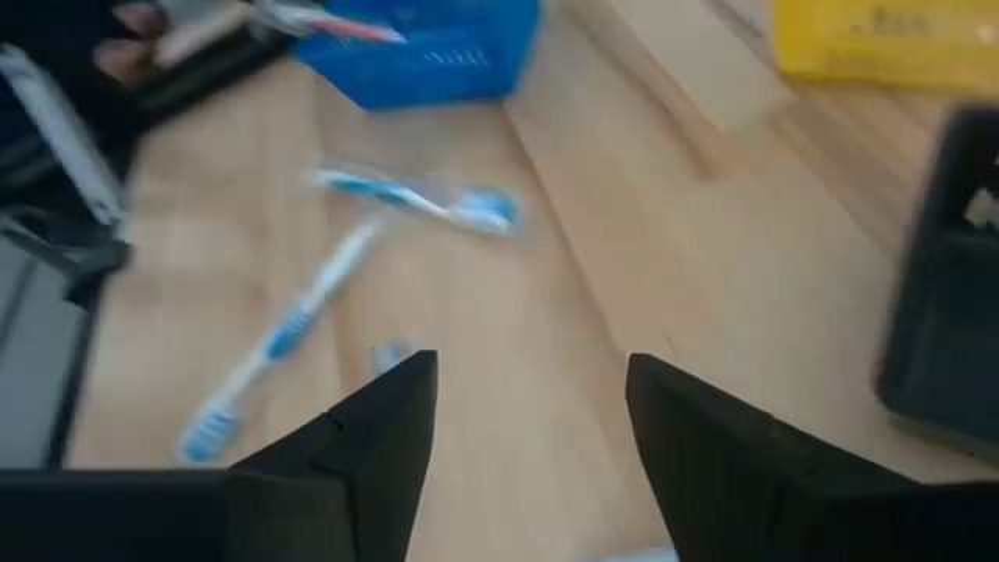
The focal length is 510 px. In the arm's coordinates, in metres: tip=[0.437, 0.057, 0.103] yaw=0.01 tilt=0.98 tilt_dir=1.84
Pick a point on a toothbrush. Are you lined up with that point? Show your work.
Toothbrush: pixel (484, 211)
Spot straight below the gripper: (627, 476)
Gap right in the image ~ -0.056 m
Gap up in the image ~ 0.139 m
Image right, in the arm's axes = (cos(yaw), sin(yaw)) = (cos(0.01), sin(0.01)) = (1.000, 0.010)
Image up, in the arm's axes = (-sin(yaw), cos(yaw)) = (-0.010, 1.000)
Move = gap right * image right + gap up * image up = -0.056 * (1.000, 0.010) + 0.139 * (-0.010, 1.000) = (-0.057, 0.138) m
Target = tip + move = (0.437, 0.057) + (-0.057, 0.138) = (0.380, 0.195) m
Distance to move = sqrt((-0.057)**2 + 0.138**2) = 0.149 m
Lined up (within 0.02 m)? 0.149 >= 0.02, so no
